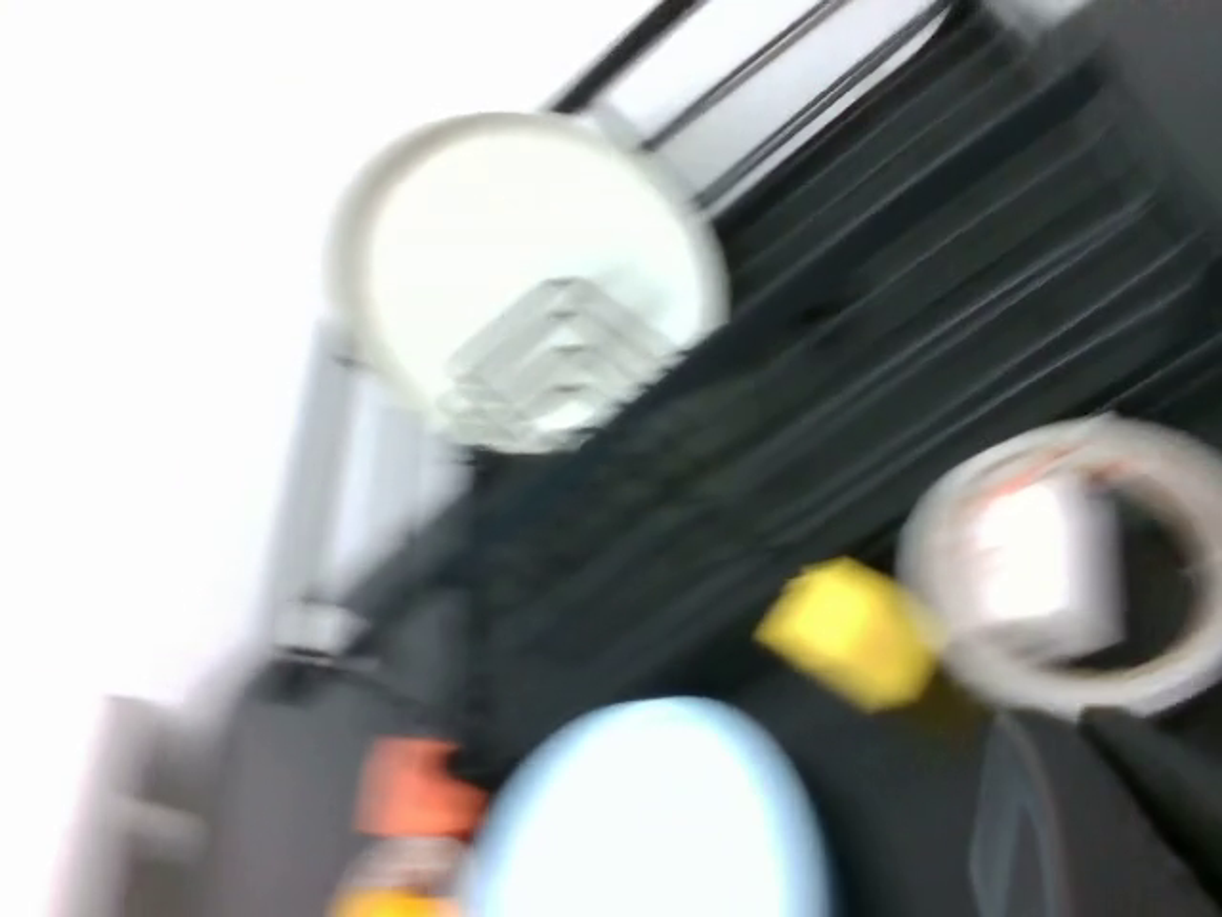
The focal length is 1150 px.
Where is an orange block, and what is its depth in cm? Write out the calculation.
Pixel: (409, 791)
Opposite edges: (420, 740), (420, 833)
Size in pixels = 833 - 740 = 93 px
True size ≈ 4.6 cm
Depth = focal length · true size / size in pixels = 1150 · 4.6 / 93 = 56.9 cm
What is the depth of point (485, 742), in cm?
58.0
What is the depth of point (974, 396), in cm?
47.5
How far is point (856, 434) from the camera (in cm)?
51.5
